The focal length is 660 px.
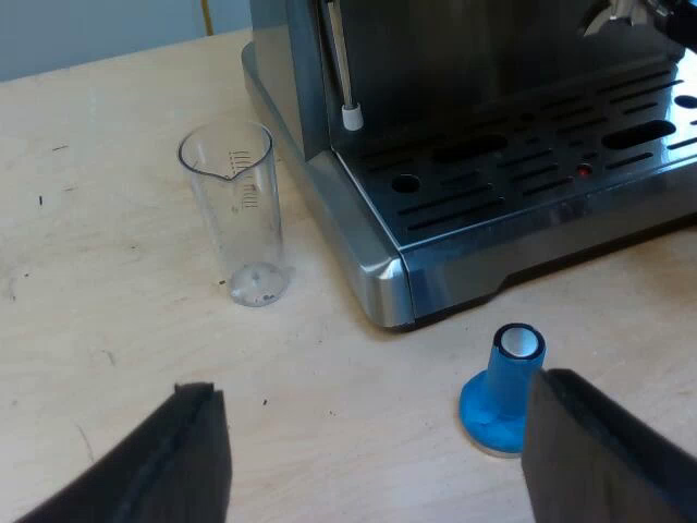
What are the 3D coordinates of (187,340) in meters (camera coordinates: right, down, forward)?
(-0.109, 0.040, 0.424)

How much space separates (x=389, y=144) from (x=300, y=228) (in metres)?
0.091

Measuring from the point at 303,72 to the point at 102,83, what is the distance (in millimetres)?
318

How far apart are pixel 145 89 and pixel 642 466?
25.08 inches

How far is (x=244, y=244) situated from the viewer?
0.400m

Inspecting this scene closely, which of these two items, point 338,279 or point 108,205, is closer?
point 338,279

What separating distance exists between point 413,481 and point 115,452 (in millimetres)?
282

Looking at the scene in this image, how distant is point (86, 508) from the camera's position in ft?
0.256

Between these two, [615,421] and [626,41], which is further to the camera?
[626,41]

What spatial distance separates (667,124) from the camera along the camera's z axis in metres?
0.467

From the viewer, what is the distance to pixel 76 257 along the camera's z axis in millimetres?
481

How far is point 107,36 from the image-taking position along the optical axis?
0.762m

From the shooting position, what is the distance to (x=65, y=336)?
43.1 centimetres

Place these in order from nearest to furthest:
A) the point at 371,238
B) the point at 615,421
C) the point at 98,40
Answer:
the point at 615,421 → the point at 371,238 → the point at 98,40

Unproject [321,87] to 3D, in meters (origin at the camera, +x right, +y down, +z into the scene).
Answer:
(-0.023, -0.123, 0.428)

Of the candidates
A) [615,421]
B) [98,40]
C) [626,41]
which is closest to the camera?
[615,421]

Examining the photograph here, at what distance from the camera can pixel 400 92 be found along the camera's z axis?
1.480 feet

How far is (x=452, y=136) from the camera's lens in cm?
46.6

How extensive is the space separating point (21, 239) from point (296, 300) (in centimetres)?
22.1

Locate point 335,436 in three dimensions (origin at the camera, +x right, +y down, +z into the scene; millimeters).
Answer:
(-12, 89, 372)

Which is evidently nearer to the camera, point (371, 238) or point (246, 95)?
point (371, 238)

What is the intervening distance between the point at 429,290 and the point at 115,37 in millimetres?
566

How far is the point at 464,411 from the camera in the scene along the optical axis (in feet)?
1.197
